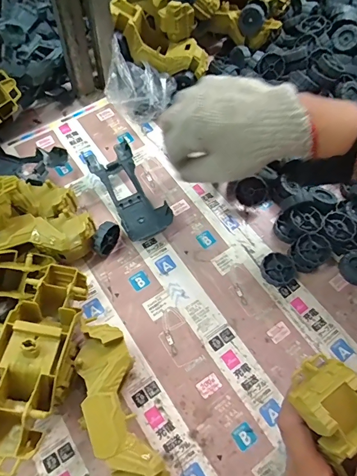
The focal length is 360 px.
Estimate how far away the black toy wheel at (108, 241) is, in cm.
41.7
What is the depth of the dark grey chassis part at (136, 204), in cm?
44.7
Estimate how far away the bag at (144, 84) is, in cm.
50.5
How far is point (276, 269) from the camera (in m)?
0.419
